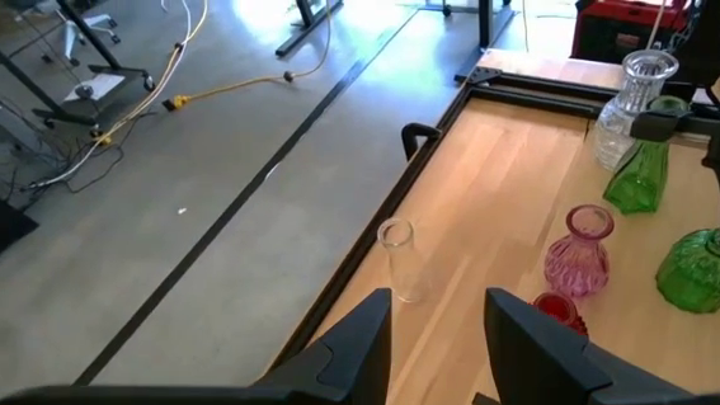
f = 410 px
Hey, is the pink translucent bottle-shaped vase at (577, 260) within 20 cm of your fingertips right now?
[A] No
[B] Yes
A
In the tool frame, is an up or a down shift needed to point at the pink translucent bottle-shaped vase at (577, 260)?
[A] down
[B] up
A
